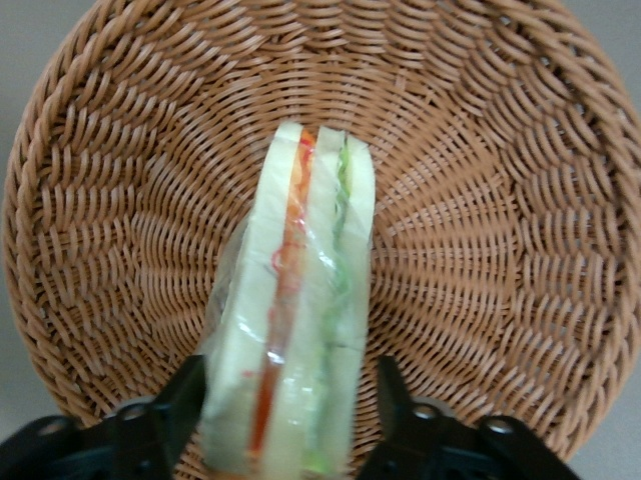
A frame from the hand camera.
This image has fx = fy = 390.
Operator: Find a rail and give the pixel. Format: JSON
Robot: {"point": null}
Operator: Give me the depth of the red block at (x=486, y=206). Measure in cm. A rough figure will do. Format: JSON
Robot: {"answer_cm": null}
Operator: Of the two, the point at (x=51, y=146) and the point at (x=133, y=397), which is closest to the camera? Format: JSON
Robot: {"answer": "point at (x=51, y=146)"}
